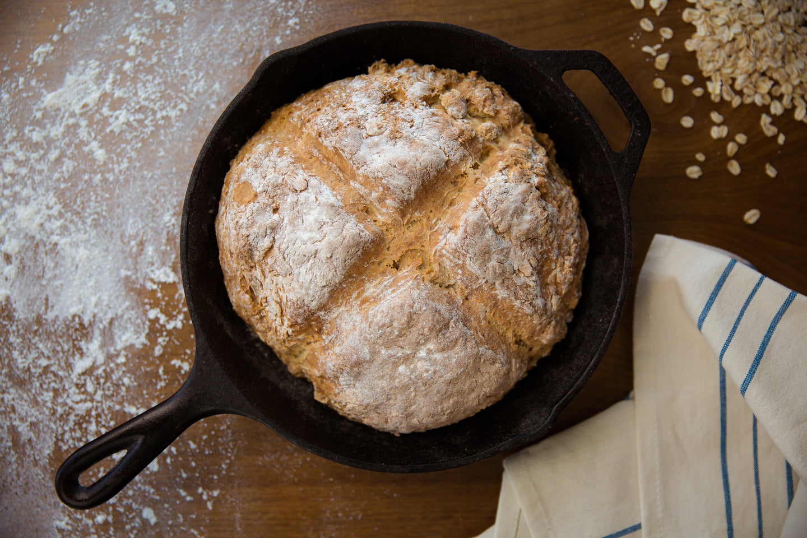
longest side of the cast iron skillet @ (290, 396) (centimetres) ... 49.4
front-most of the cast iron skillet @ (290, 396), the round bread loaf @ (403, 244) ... round bread loaf
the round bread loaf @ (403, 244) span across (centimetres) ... 23.1
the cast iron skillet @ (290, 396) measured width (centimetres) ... 32.0
